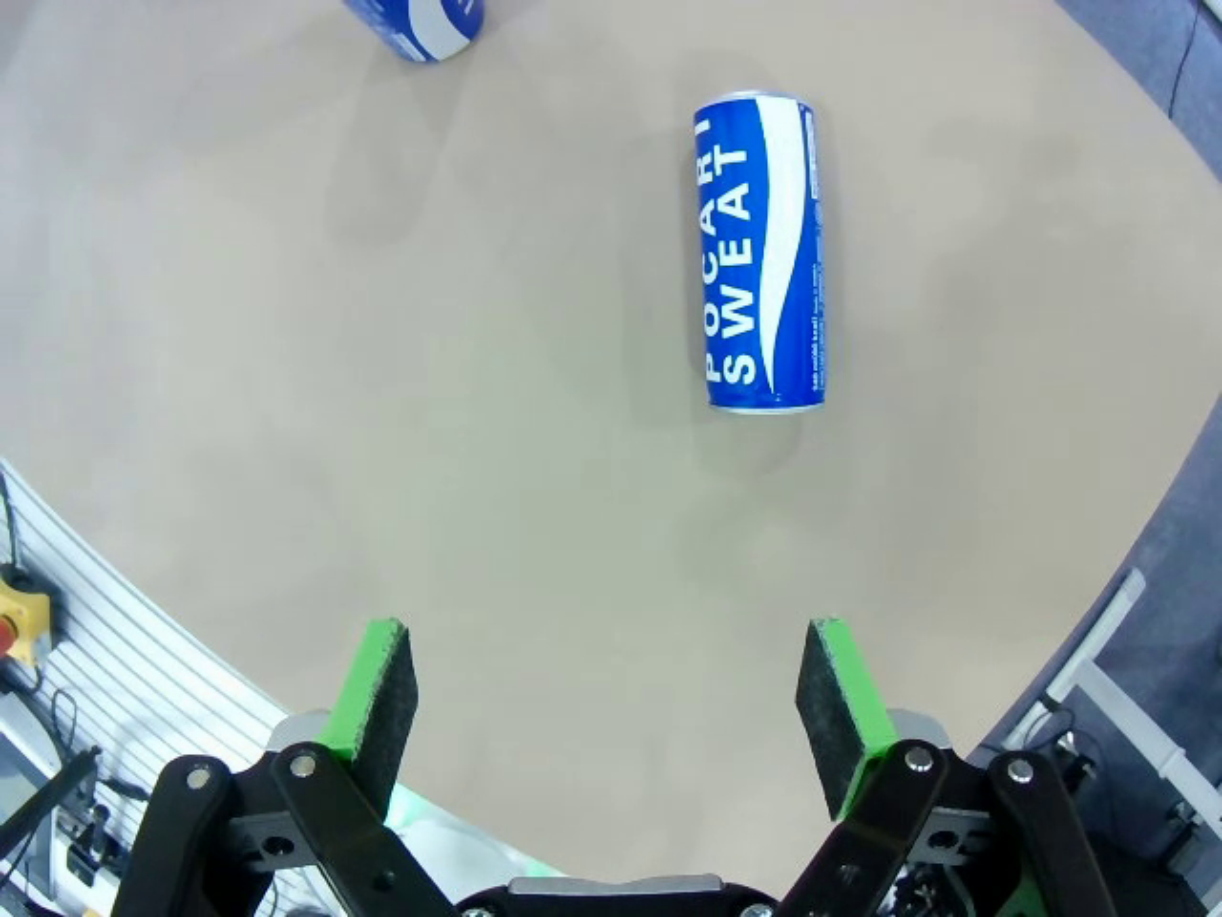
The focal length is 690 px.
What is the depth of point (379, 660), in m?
0.112
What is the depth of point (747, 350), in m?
0.266
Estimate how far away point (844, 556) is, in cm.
33.6
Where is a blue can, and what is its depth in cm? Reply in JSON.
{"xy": [757, 172], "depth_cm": 24.9}
